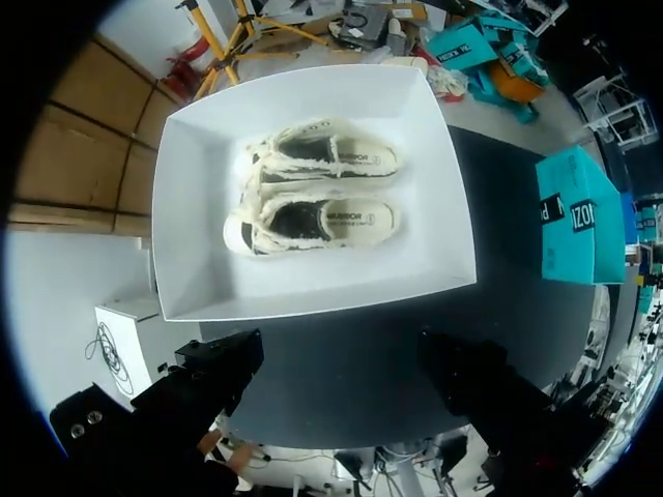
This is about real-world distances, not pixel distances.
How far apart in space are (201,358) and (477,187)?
0.456 meters

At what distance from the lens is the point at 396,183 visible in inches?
13.31

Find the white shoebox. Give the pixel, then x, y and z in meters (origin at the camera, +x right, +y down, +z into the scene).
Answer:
(310,290), at (-0.045, 0.055, 0.341)

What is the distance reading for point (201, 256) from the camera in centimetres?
31.0

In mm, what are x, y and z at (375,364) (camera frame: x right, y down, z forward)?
(64, 191, 346)

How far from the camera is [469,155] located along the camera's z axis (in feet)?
1.129

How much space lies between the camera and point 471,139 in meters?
0.344

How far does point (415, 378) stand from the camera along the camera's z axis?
0.347m

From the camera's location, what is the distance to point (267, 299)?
1.059 feet

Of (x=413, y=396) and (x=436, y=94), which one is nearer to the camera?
(x=413, y=396)

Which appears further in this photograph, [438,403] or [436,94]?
[436,94]

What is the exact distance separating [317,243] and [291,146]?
0.141 metres

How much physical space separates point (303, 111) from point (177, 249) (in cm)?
28.4

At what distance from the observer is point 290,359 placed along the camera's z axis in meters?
0.345

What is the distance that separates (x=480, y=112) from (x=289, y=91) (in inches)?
62.58

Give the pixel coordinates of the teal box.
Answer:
(574, 223)

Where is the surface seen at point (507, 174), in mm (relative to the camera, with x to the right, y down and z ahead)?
(364, -176, 345)

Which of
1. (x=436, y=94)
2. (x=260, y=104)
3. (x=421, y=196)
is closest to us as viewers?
(x=260, y=104)

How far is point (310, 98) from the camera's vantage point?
0.263 m
